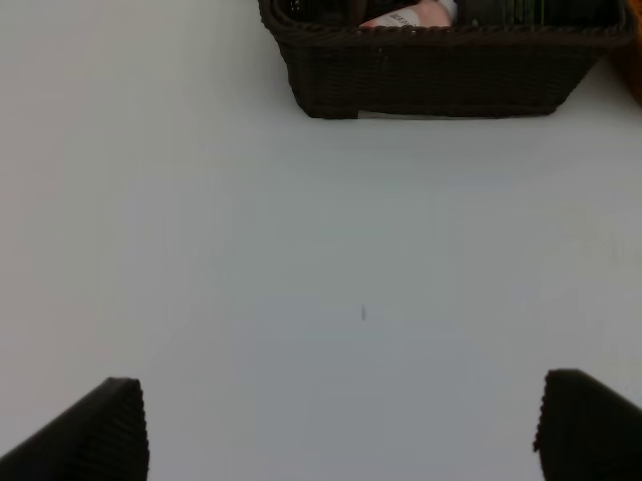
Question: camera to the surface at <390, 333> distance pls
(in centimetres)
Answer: 41.1

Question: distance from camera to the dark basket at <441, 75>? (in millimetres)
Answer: 486

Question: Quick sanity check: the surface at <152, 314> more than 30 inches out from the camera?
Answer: No.

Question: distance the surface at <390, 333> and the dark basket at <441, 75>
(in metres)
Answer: 0.213

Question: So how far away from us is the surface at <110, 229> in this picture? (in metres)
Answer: 0.450

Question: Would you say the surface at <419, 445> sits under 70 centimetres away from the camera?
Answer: Yes.

